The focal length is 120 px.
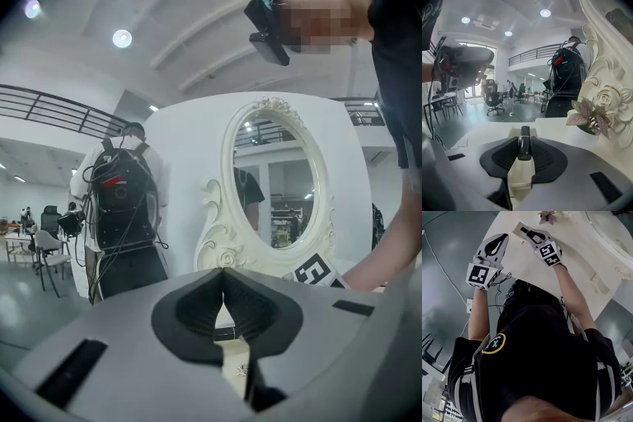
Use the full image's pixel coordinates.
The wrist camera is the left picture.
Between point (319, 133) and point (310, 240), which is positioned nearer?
point (310, 240)

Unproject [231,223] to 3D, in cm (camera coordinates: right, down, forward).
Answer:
(5.8, 3.7, 35.4)

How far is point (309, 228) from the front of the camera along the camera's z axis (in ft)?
1.49

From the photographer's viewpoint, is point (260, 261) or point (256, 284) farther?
point (260, 261)

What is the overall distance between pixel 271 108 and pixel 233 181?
40.6 cm

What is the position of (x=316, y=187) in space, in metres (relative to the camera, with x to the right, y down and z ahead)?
(0.505, -0.112, 0.474)

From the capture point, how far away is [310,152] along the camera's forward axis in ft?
1.57

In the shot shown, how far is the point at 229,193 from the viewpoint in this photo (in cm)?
35.1

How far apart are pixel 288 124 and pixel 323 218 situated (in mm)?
477

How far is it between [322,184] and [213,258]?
590mm

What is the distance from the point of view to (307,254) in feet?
1.32

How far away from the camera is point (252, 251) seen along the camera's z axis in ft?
1.22

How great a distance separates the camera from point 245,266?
0.36 meters

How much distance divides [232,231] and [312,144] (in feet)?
1.95

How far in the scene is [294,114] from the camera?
423 mm

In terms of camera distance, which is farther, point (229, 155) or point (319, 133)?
point (319, 133)

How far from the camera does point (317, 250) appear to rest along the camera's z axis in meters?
0.42

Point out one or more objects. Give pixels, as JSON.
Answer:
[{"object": "oval mirror", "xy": [278, 185]}]
